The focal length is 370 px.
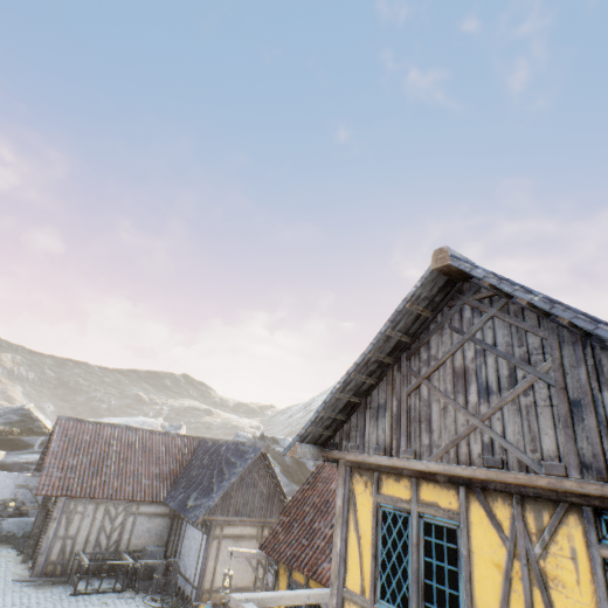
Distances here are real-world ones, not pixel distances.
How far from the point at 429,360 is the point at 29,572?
19.2 metres

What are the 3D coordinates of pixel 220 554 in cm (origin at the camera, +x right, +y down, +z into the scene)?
(-342, 1014, 1580)

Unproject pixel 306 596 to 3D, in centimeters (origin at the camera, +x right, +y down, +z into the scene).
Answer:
(5, 692, 938)

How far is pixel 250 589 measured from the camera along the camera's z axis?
16.2m

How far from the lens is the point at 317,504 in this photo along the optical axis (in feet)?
43.2

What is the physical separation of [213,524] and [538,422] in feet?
49.3

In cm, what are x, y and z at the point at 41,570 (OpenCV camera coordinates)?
(-1056, 1065, 1542)

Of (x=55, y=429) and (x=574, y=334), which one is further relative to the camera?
(x=55, y=429)

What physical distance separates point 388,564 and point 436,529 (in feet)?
3.45

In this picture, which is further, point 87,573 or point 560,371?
point 87,573

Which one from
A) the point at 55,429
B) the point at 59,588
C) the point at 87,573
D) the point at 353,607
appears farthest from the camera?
the point at 55,429

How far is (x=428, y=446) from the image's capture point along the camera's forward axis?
5677 millimetres

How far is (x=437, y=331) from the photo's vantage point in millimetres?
6125

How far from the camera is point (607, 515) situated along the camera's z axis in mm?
4127

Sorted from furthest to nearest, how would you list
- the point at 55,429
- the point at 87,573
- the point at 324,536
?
the point at 55,429 → the point at 87,573 → the point at 324,536

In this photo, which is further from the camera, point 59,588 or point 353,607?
point 59,588

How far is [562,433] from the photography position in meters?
4.37

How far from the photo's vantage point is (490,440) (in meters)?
5.01

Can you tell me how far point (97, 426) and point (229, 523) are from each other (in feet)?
29.6

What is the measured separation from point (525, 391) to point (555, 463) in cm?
83

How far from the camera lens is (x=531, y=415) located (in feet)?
15.4

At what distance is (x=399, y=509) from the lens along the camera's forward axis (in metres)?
6.05

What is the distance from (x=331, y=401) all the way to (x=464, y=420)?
224 centimetres
